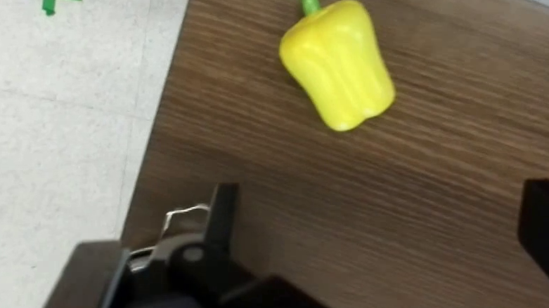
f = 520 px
[request] Quick question, how long is the pepper at (337, 62)? Don't use digits.
[reply] Six centimetres.
[request] the pepper at (337, 62), width
Don't use digits.
[reply] Four centimetres.
[request] Where along the depth axis is the pepper at (337, 62), counting from the camera? Don't use digits.
[reply] Twenty-three centimetres.
